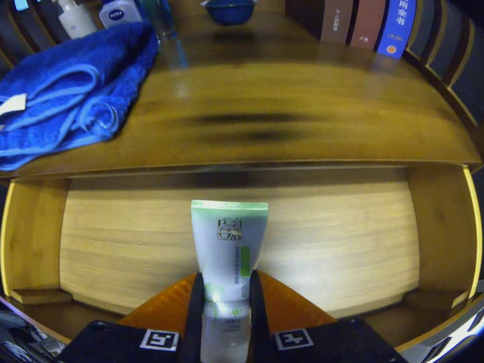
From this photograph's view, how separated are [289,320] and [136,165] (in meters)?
0.133

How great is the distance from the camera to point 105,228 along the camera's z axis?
0.773 ft

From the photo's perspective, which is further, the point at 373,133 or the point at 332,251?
the point at 332,251

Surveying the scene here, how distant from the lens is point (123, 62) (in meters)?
0.140

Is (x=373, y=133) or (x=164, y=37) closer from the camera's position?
(x=373, y=133)

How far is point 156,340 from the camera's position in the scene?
51mm

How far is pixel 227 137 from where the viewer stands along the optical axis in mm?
137

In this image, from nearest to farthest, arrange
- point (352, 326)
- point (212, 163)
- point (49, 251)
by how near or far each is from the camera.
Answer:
1. point (352, 326)
2. point (212, 163)
3. point (49, 251)

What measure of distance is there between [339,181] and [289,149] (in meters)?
0.144

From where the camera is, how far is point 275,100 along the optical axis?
150mm

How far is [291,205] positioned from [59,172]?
0.748 ft

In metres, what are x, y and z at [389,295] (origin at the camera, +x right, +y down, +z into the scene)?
(0.180, 0.153, 0.183)

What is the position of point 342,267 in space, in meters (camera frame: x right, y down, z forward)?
(0.110, 0.106, 0.205)

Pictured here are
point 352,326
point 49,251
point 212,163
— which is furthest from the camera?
point 49,251

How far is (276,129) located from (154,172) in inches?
3.40

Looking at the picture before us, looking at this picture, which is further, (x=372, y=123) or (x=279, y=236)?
(x=279, y=236)

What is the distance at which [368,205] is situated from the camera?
8.98 inches

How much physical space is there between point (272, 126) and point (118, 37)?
15.9 centimetres

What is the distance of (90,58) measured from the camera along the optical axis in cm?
10.6

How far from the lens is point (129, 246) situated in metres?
0.227

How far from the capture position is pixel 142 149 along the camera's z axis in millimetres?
137

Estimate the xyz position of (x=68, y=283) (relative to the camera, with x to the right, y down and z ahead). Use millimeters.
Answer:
(-247, 167, 207)

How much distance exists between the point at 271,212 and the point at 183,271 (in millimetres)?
121
